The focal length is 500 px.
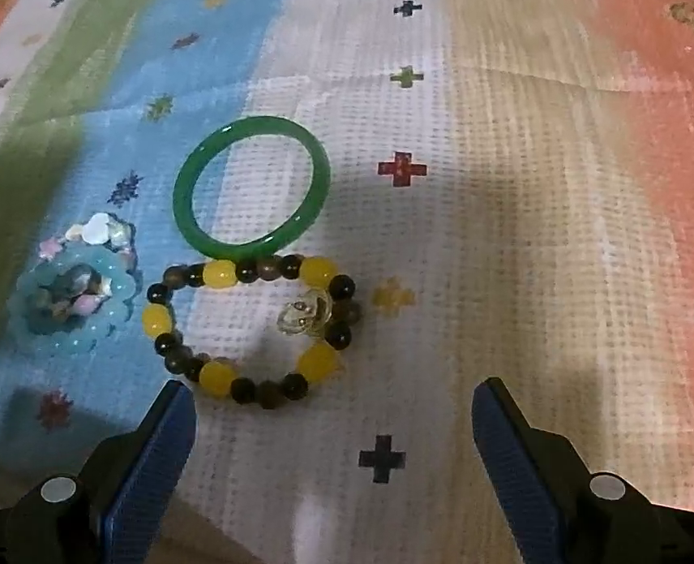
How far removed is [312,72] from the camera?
0.24 m

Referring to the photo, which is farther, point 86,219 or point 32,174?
point 32,174

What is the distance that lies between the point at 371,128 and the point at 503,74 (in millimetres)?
73

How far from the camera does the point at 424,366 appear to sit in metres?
0.17

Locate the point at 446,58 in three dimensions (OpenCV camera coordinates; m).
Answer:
(0.051, -0.113, 0.232)

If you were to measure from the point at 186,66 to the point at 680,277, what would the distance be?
0.929 ft

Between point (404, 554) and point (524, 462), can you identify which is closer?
point (524, 462)

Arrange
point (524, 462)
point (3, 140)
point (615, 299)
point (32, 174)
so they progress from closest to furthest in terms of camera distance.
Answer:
1. point (524, 462)
2. point (615, 299)
3. point (32, 174)
4. point (3, 140)

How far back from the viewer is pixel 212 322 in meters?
0.19

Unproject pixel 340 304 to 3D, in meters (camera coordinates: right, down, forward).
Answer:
(-0.003, 0.008, 0.183)

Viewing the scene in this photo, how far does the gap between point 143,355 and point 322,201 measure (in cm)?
9.8

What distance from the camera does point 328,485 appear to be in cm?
15.8

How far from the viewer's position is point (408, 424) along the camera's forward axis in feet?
0.53

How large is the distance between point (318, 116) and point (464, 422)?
153 millimetres

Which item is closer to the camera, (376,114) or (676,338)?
(676,338)

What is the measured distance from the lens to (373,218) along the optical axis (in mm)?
199

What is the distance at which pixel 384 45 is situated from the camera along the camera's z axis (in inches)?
9.62

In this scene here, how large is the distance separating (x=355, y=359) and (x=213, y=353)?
5.5 centimetres

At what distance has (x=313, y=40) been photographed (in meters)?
0.26

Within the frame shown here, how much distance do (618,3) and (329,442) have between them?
0.30 m

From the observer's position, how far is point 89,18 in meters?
0.33

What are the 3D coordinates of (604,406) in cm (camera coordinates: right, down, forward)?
(8.9, 4.3, 15.2)

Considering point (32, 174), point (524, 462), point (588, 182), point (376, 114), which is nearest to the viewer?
point (524, 462)
